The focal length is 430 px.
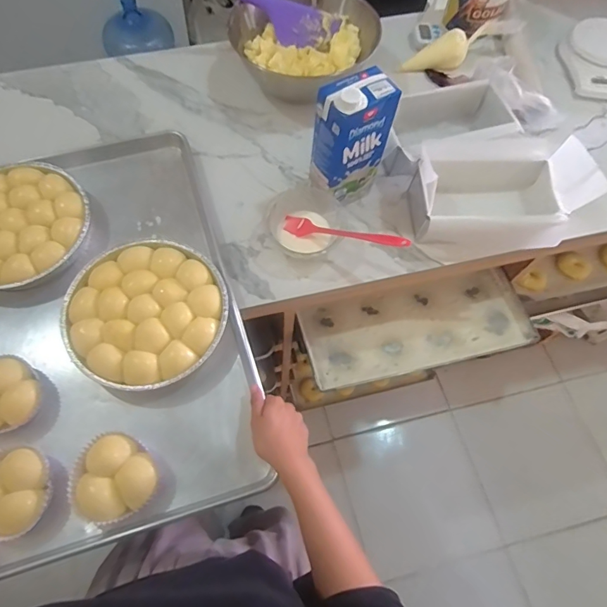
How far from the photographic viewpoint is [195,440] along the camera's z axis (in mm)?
542

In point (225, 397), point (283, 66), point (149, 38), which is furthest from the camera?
point (149, 38)

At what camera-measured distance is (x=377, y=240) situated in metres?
0.617

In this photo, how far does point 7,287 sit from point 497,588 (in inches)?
53.84

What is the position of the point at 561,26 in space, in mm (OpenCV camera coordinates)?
(516, -556, 900)

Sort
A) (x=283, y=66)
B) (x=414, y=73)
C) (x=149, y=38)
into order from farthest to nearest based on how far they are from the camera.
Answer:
(x=149, y=38) > (x=414, y=73) > (x=283, y=66)

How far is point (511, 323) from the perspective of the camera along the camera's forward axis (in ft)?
2.615

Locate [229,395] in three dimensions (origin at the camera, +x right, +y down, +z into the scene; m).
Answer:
(-0.101, 0.125, 0.568)

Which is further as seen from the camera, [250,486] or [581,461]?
[581,461]

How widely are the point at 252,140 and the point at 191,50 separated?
26.9cm

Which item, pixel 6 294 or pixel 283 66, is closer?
pixel 6 294

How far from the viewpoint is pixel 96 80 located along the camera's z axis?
0.791 metres

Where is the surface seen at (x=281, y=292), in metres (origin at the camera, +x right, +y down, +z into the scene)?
(-0.034, -0.017, 0.638)

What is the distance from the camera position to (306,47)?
0.806 meters

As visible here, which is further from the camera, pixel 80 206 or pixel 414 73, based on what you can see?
pixel 414 73

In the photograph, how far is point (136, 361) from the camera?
53.7 centimetres

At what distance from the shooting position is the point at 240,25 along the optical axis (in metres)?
0.772

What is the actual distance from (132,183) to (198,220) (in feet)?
0.429

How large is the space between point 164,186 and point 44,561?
545mm

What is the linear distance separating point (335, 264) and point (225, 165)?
10.63 inches

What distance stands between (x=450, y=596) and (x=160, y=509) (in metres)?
1.066

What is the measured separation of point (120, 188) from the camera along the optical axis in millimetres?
683

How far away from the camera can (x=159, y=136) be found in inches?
28.31
